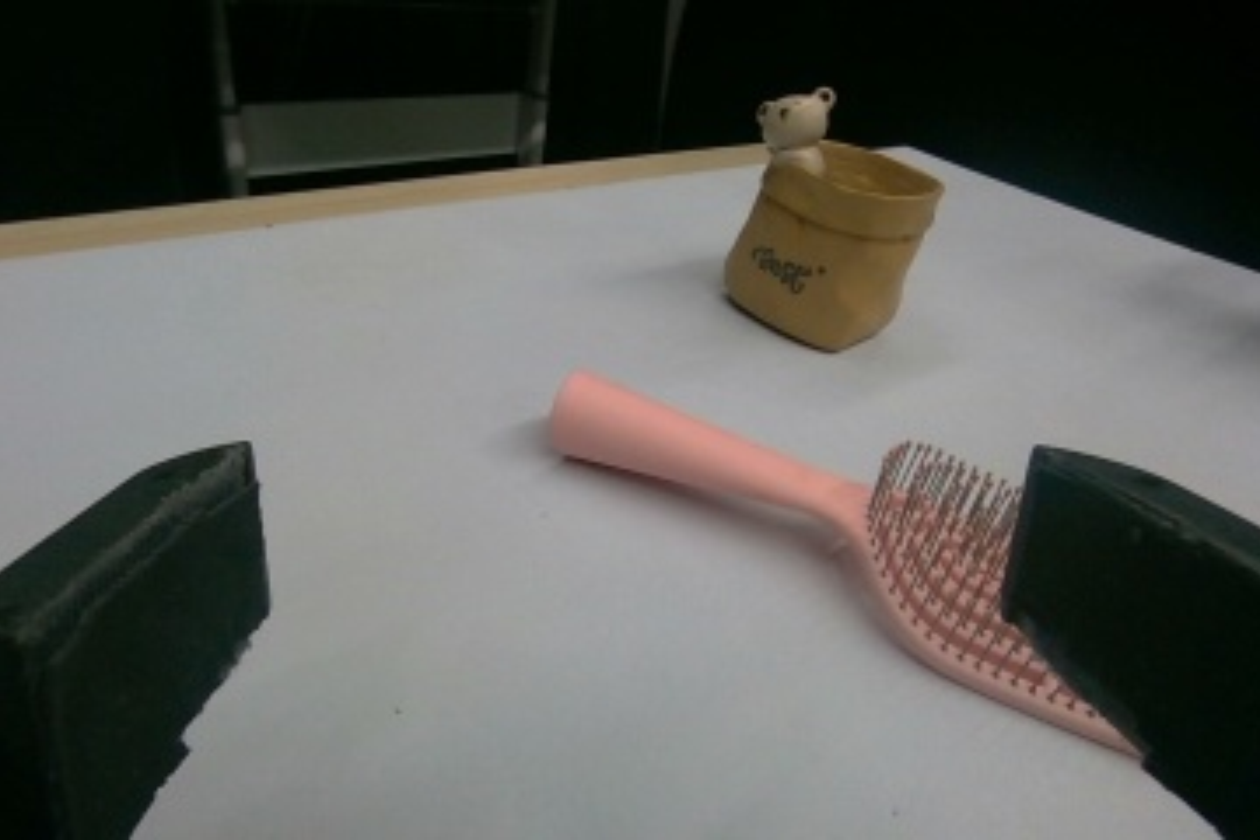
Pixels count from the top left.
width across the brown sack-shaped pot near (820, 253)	7.5 cm
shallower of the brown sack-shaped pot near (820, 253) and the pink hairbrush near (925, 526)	the pink hairbrush
